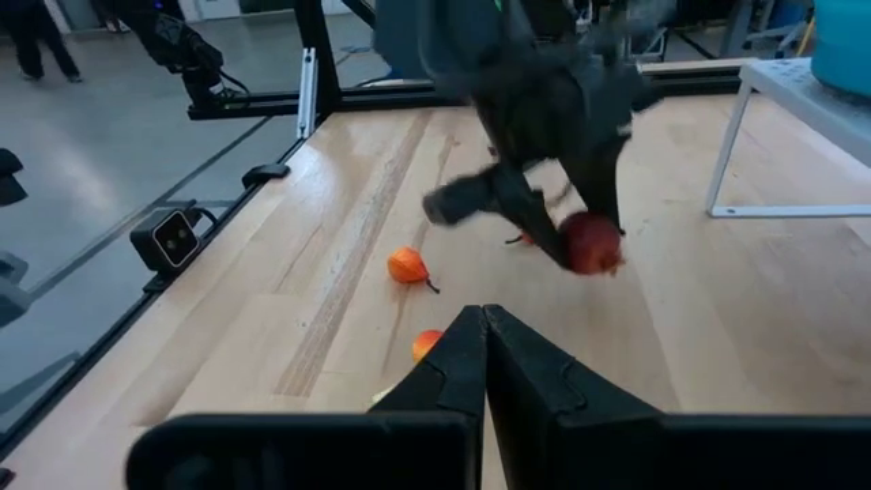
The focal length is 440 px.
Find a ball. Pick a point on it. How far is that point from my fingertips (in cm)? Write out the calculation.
Where the fingertips would meet: pixel (480, 321), depth: about 10.9 cm
Ball: pixel (592, 244), depth: about 31.3 cm
Ahead = object depth - fingertip depth = 31.3 - 10.9 = 20.4 cm
Right of the fingertips: about 9.9 cm
Down from the fingertips: about -2.0 cm
Total distance = sqrt(ahead^2 + right^2 + down^2) = sqrt(20.4^2 + 9.9^2 + (-2.0)^2) = 22.8 cm
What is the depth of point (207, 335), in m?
0.355
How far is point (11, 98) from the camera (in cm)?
430.5
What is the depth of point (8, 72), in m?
4.531
